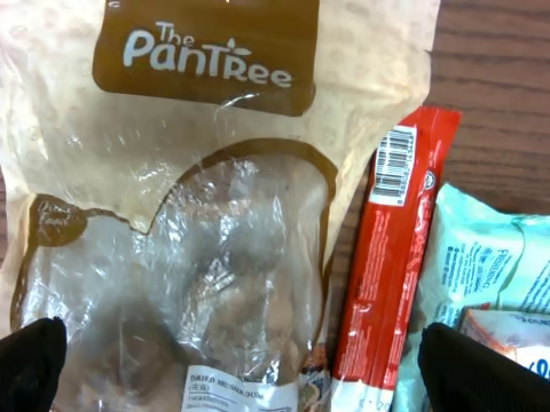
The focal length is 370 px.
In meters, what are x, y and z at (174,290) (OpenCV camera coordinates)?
(-0.038, 0.031, 0.136)

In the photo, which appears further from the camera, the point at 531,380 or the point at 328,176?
the point at 328,176

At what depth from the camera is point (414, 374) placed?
6.78 inches

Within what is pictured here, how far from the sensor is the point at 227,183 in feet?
0.423

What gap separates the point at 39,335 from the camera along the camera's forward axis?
0.262 ft

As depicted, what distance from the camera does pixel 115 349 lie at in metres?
0.136

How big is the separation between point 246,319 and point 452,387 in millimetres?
74

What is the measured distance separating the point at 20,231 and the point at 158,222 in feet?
0.179

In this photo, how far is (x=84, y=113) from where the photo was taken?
117mm

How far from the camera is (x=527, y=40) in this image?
0.160m

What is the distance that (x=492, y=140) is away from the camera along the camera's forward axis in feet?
0.550

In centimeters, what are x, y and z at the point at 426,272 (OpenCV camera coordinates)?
(6.4, 2.8, 16.2)

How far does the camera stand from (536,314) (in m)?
0.158

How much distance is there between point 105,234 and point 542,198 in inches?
7.51

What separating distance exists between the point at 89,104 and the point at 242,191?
0.058 metres

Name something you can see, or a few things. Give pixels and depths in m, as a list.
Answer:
- pale green Kleenex pack (523, 285): 0.155 m
- barcode (395, 166): 0.153 m
- red bar wrapper (384, 239): 0.160 m

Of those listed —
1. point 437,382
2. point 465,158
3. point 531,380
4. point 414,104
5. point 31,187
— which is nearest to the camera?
point 531,380

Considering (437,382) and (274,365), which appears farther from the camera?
(274,365)
